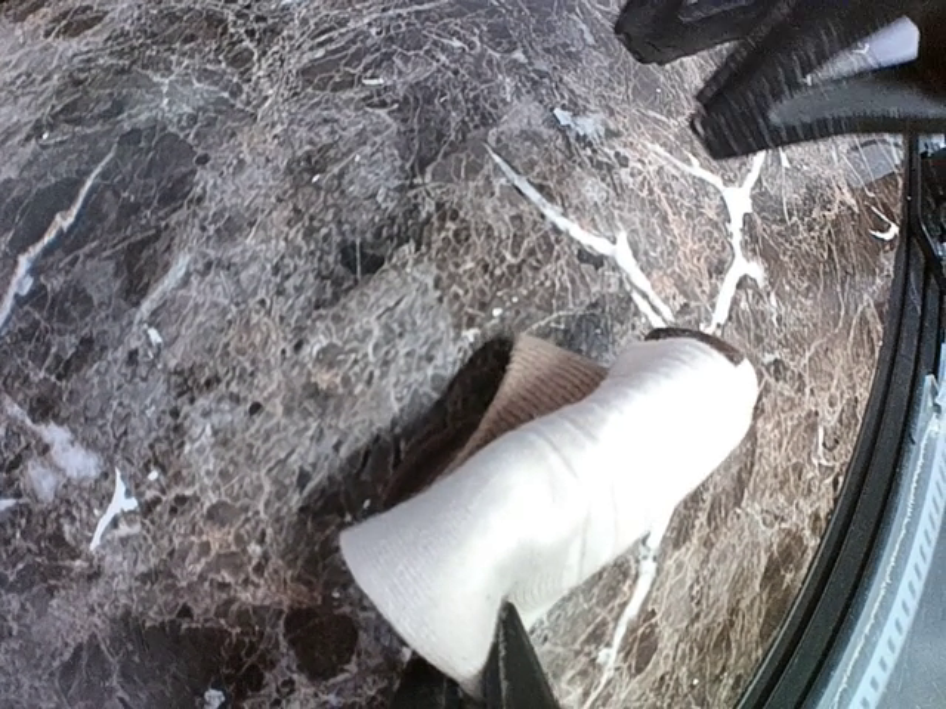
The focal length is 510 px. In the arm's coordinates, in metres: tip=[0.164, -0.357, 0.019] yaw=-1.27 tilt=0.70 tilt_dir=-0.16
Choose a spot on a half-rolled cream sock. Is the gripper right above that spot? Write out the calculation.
Half-rolled cream sock: pixel (543, 505)
Where the gripper would land: (449, 603)
Error right in the picture ≈ 0.005 m
Error up in the picture ≈ 0.024 m
Picture right, in the arm's axes = (cos(yaw), sin(yaw)) = (cos(-1.27), sin(-1.27)) = (0.296, -0.955)
Picture up, in the arm's axes = (-sin(yaw), cos(yaw)) = (0.955, 0.296)
Move = error right × picture right + error up × picture up = 0.005 × (0.296, -0.955) + 0.024 × (0.955, 0.296) = (0.024, 0.002) m
New position = tip + move = (0.164, -0.357) + (0.024, 0.002) = (0.188, -0.355) m
Length of the move = √(0.024² + 0.002²) = 0.024 m
Lined up (within 0.02 m)? 0.024 ≥ 0.02, so no
